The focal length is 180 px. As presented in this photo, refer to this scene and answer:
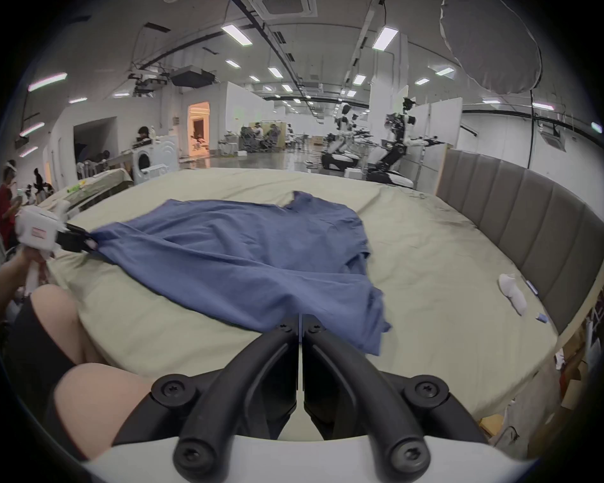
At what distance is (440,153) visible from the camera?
204.0 centimetres

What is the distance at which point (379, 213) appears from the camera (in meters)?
0.56

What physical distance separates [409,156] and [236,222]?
160.68 inches

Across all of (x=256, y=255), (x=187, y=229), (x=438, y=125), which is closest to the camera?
(x=256, y=255)

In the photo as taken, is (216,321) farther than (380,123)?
No

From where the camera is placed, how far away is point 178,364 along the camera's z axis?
13.6 centimetres

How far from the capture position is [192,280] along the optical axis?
23.1 cm

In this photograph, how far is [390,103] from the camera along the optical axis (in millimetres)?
4206

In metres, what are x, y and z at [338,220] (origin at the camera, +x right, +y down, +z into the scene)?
(0.088, -0.051, 0.429)

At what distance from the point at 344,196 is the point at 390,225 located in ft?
0.81

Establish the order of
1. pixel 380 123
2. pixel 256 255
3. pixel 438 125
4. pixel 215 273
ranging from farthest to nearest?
pixel 380 123
pixel 438 125
pixel 256 255
pixel 215 273

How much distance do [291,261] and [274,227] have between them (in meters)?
0.12

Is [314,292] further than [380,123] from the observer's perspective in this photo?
No

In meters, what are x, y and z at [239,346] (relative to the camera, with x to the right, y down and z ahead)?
(-0.070, 0.118, 0.173)

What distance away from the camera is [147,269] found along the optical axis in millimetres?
232

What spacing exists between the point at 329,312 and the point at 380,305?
7.5cm

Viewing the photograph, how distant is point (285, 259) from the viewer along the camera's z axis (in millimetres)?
293

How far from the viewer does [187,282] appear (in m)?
0.23

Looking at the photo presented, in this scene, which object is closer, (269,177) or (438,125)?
(269,177)

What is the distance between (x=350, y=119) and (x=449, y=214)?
152.97 inches

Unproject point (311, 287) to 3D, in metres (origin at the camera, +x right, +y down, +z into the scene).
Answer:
(0.012, 0.061, 0.233)

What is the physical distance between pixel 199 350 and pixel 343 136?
4.18 m

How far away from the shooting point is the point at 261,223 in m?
0.40
